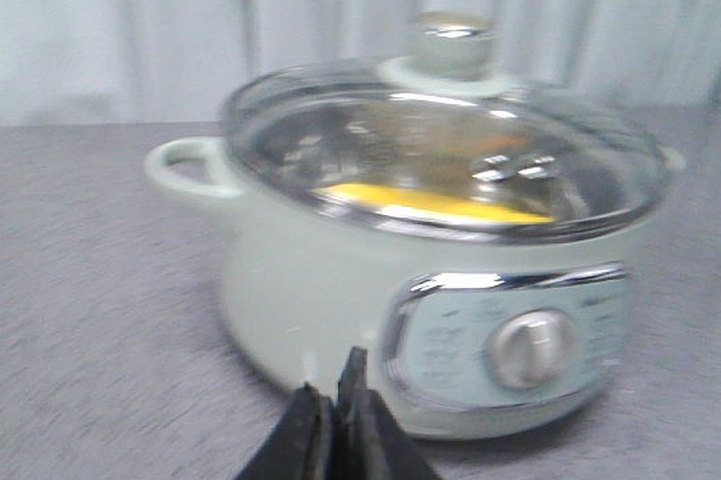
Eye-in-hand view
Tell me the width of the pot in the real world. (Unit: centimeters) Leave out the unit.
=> 24.5
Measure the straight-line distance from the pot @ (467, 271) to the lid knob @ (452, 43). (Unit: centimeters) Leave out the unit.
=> 11.9
